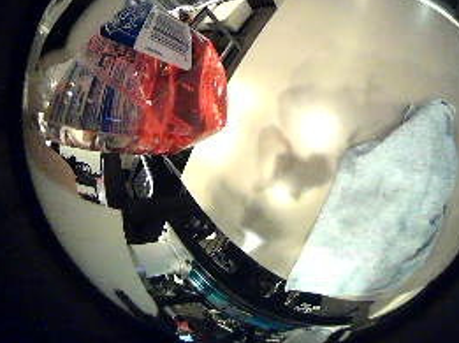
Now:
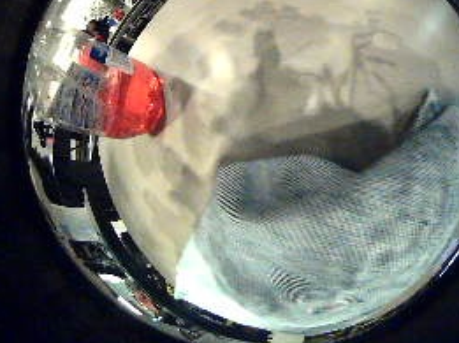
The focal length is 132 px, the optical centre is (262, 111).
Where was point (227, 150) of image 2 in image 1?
[340, 154]
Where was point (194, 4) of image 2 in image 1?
[277, 73]
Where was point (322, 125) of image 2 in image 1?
[372, 136]
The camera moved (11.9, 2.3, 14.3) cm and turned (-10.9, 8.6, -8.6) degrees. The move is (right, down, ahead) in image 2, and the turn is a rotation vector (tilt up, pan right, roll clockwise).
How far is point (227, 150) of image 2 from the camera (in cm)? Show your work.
Same point in image 1: (340, 154)
Lens distortion: too large to triangulate
Estimated depth ≈ 9.2 cm
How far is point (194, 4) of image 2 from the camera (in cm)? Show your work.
Same point in image 1: (277, 73)
Lens distortion: too large to triangulate
Estimated depth ≈ 16.1 cm
